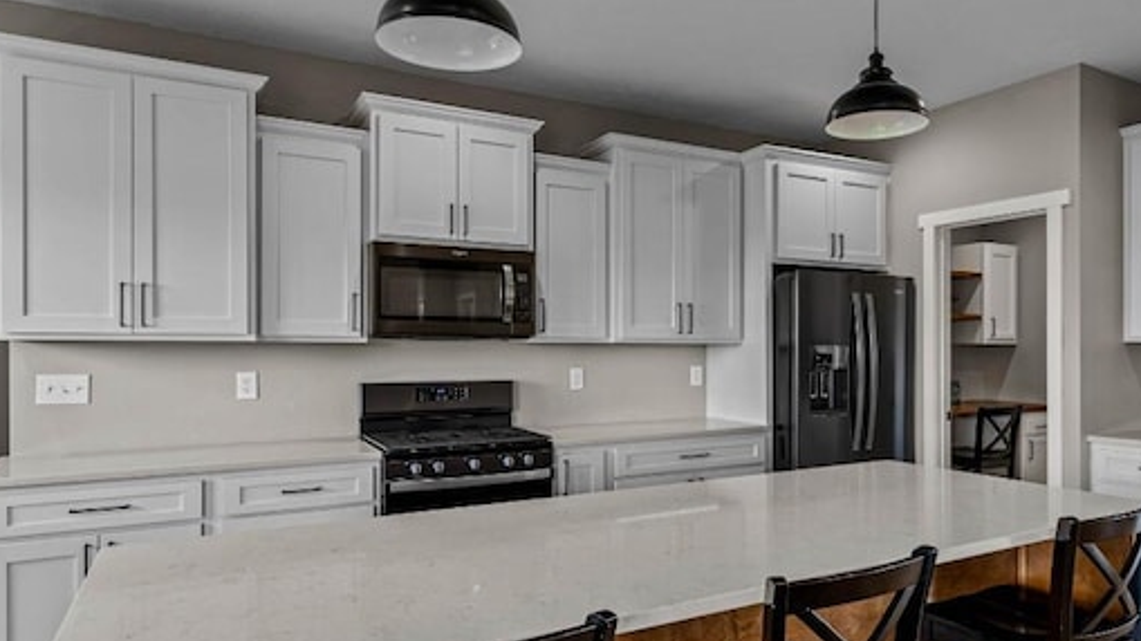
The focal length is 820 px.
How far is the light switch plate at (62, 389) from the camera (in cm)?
318.8
